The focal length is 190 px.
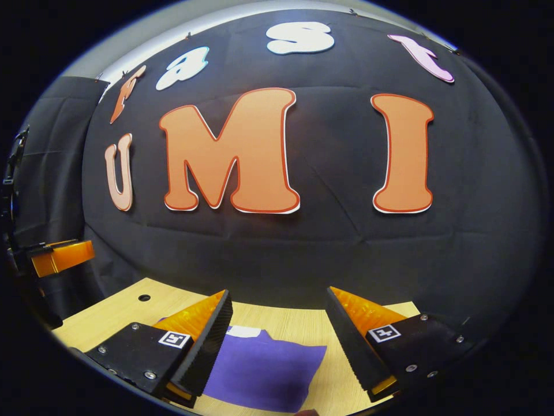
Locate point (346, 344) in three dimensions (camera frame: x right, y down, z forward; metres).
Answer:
(0.043, 0.092, 0.077)

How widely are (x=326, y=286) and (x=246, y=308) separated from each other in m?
0.29

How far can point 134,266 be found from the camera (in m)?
0.63

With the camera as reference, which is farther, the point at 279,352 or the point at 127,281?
the point at 127,281

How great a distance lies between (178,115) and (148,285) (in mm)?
764

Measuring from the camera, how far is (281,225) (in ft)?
1.34

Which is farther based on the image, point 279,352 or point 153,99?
point 153,99

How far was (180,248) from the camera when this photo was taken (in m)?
0.50

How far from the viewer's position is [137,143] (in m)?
0.42

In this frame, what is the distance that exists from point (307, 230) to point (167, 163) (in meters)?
0.40

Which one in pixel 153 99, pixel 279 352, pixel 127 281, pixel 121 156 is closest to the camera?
pixel 279 352

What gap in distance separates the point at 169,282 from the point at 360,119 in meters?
0.86

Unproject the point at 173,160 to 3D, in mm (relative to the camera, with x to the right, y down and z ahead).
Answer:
(-256, -136, 402)

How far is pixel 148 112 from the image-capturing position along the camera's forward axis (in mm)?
387

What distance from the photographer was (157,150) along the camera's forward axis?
1.334 feet

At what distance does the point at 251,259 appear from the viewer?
465mm

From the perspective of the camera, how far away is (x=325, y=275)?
0.45 meters

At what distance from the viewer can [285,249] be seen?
43.3 cm

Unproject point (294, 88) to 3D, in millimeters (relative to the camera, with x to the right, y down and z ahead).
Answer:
(38, -273, 301)

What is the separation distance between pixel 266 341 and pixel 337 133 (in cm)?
58.0

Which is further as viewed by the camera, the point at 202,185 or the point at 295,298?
the point at 295,298

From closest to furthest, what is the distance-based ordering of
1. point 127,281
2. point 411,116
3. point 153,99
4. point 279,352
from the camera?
point 411,116, point 279,352, point 153,99, point 127,281

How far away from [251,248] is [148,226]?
1.218 ft
